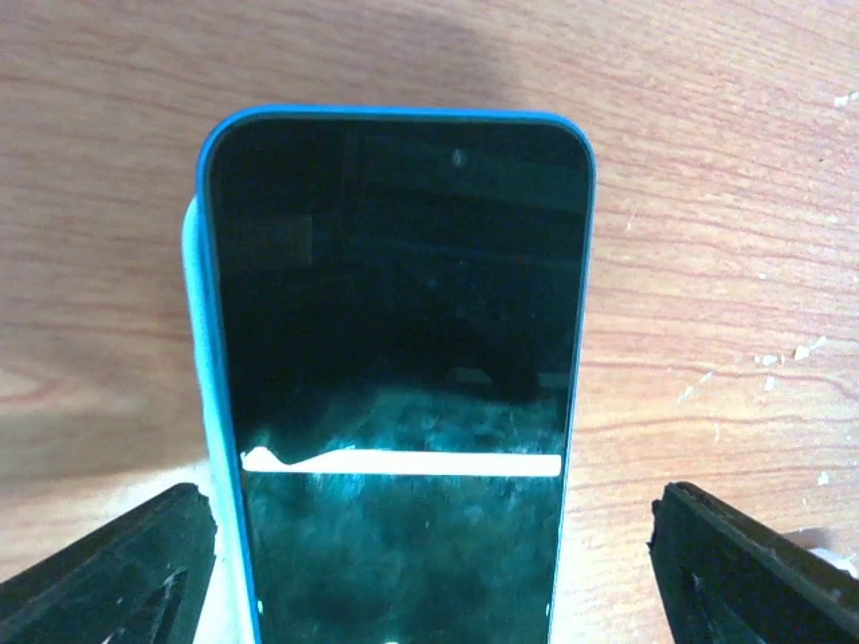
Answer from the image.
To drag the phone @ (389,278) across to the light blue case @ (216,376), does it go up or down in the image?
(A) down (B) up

(A) down

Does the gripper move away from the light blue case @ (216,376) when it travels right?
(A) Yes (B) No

(A) Yes

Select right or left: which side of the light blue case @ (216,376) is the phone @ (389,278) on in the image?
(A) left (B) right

(B) right

